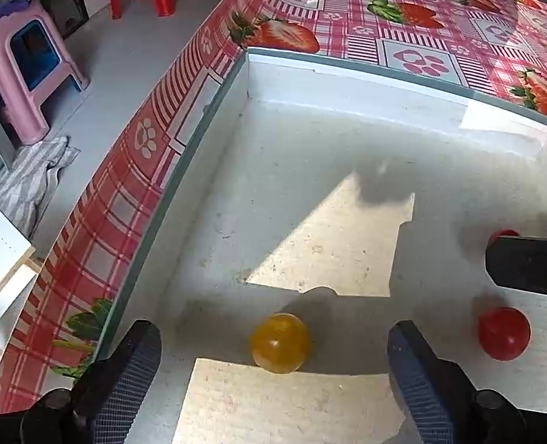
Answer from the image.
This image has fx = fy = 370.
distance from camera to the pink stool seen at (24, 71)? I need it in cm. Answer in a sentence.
In this image, the depth of the pink stool seen at (24, 71) is roughly 96.3 cm.
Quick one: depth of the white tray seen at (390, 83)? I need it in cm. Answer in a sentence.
The white tray seen at (390, 83) is at a depth of 19.8 cm.
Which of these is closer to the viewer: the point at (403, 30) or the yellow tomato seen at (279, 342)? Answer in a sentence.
Between the point at (403, 30) and the yellow tomato seen at (279, 342), the one closer to the camera is the yellow tomato seen at (279, 342).
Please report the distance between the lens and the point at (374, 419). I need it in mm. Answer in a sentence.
From the lens, the point at (374, 419) is about 116 mm away.
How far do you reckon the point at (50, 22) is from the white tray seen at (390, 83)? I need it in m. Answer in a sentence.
The segment joining the point at (50, 22) and the white tray seen at (390, 83) has a length of 1.319 m.
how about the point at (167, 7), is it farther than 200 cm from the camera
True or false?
False.
